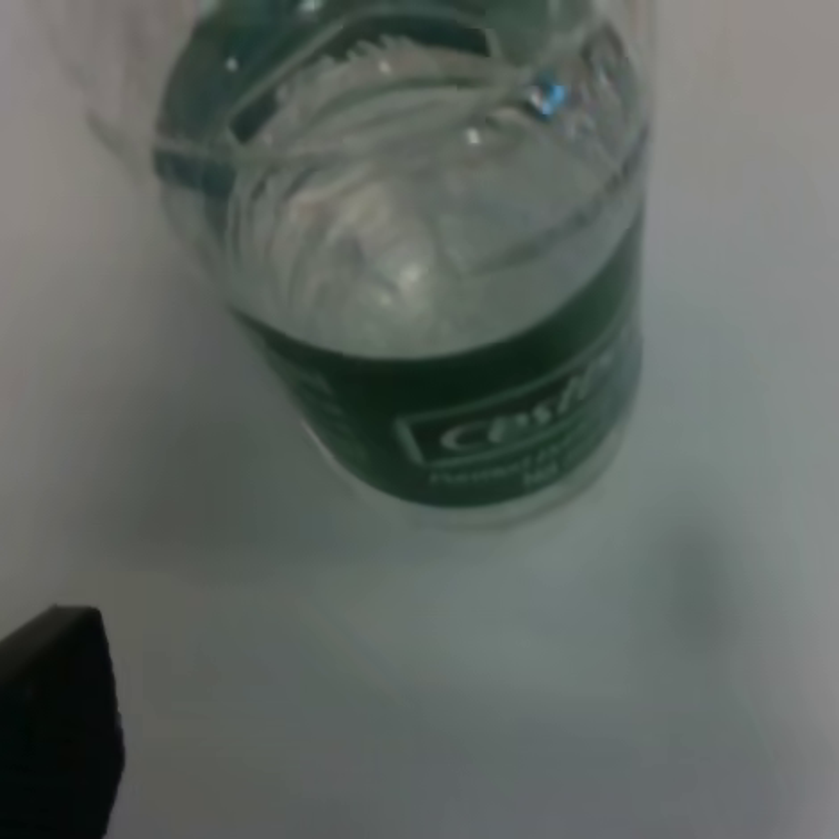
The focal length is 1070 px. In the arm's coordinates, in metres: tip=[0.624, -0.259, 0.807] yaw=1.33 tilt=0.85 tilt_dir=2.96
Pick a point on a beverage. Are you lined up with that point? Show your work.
Beverage: at (390, 213)
Where the gripper would land if lowered vertically: (564, 789)
Error right in the image ≈ -0.030 m
Error up in the image ≈ 0.100 m
Image right, in the arm's axes = (cos(yaw), sin(yaw)) = (cos(1.33), sin(1.33)) = (0.238, 0.971)
Image up, in the arm's axes = (-sin(yaw), cos(yaw)) = (-0.971, 0.238)
Move = error right × image right + error up × image up = -0.030 × (0.238, 0.971) + 0.100 × (-0.971, 0.238) = (-0.104, -0.005) m
New position = tip + move = (0.624, -0.259) + (-0.104, -0.005) = (0.520, -0.264) m
Length of the move = √((-0.104)² + (-0.005)²) = 0.104 m
Lined up (within 0.02 m)? 0.104 ≥ 0.02, so no
